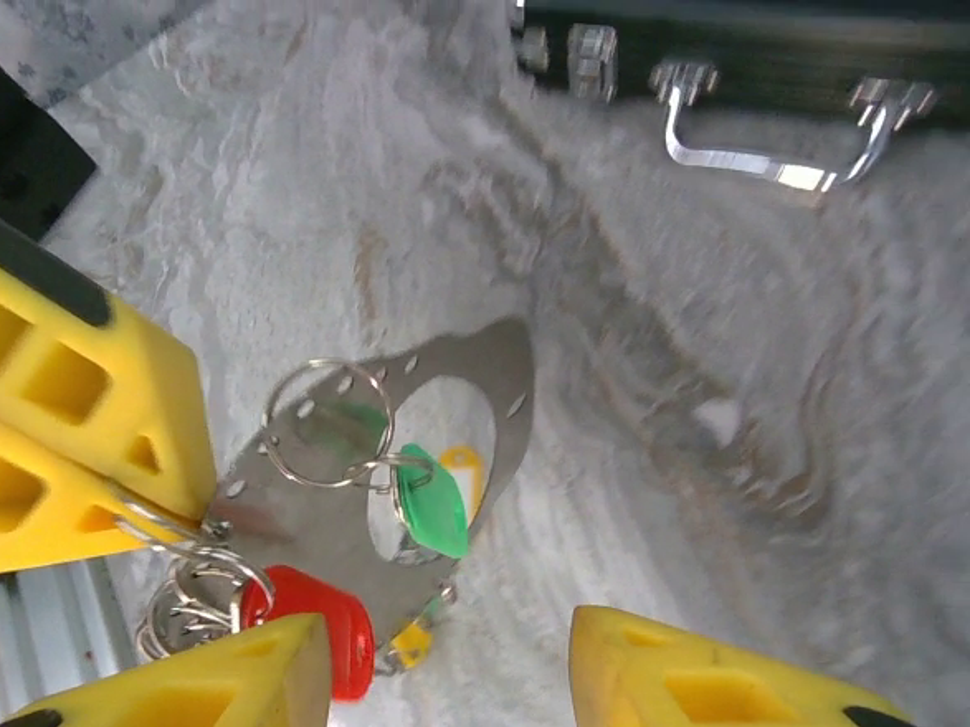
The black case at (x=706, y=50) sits 33.1 centimetres from the gripper's fingertips.
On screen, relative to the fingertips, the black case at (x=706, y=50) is higher.
